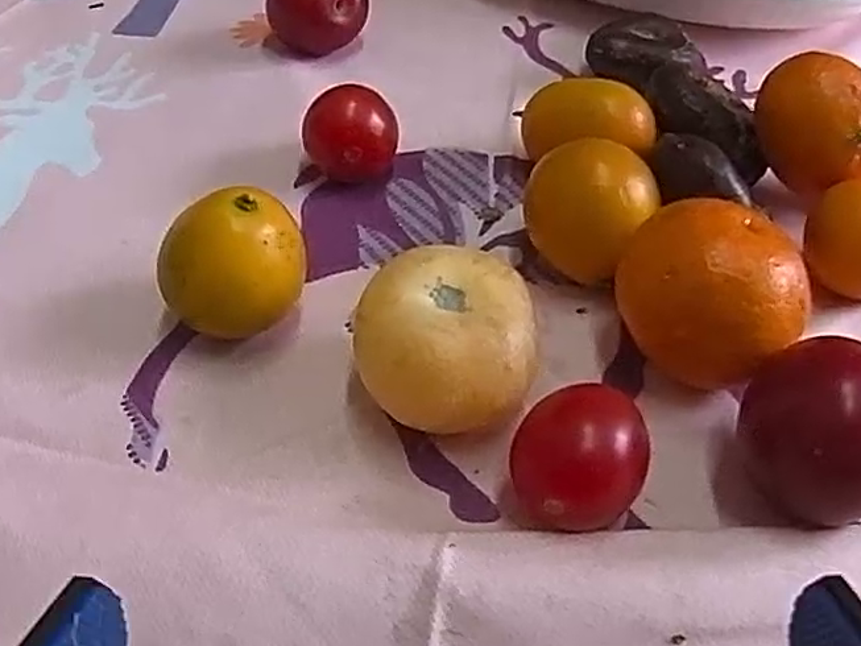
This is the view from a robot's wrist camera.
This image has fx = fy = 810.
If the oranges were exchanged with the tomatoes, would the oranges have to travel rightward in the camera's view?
No.
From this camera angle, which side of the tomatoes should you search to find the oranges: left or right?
Right.
